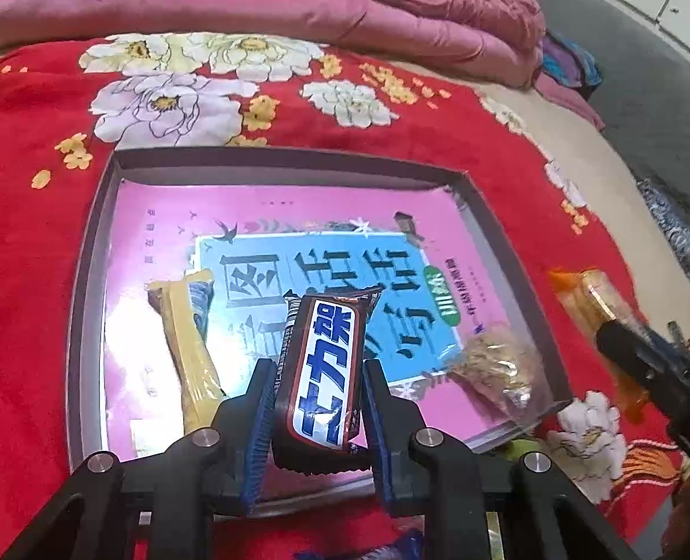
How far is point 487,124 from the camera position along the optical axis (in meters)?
0.444

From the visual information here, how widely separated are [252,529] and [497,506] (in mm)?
128

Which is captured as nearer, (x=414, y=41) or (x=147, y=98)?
(x=147, y=98)

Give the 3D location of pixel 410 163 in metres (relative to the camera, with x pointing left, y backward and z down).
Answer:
(-0.057, -0.292, -0.100)

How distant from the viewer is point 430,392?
0.211 meters

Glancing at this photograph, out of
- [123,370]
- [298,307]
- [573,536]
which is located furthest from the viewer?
[123,370]

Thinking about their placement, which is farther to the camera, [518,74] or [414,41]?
[518,74]

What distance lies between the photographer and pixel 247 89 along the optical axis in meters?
0.303

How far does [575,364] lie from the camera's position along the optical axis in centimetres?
26.3

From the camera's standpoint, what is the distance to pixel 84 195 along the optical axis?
0.662ft

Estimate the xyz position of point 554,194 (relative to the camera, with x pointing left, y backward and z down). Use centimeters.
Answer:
(-28.7, -41.6, -11.5)

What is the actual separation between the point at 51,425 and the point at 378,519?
0.592ft

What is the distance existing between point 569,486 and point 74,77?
1.507 ft

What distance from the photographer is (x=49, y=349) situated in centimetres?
14.5

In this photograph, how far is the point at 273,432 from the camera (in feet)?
0.318

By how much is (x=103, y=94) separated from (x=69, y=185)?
11.8cm

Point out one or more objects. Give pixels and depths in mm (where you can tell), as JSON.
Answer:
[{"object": "clear-wrapped snack", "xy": [500, 365]}, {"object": "dark chocolate bar", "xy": [323, 374], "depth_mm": 106}, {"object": "yellow snack bar", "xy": [188, 345], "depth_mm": 146}, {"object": "grey tray", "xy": [86, 299], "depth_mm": 154}]

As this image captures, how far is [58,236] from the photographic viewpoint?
17.9cm
